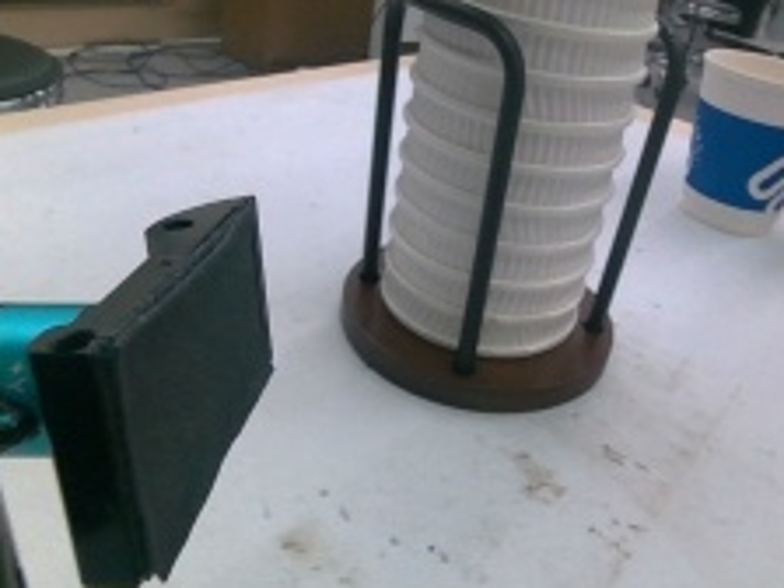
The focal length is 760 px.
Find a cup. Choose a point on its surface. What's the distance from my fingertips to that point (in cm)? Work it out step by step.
Where the fingertips would meet: at (553, 276), depth ≈ 11.2 cm
Cup: at (768, 103), depth ≈ 40.1 cm
Forward = object depth - fingertip depth = 40.1 - 11.2 = 28.9 cm
Right of the fingertips ≈ 14.2 cm
Down from the fingertips ≈ -7.4 cm
Distance = √(forward² + right² + down²) = √(28.9² + 14.2² + (-7.4)²) = 33.0 cm
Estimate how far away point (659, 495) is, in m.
0.236
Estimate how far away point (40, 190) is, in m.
0.341
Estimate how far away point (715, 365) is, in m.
0.311
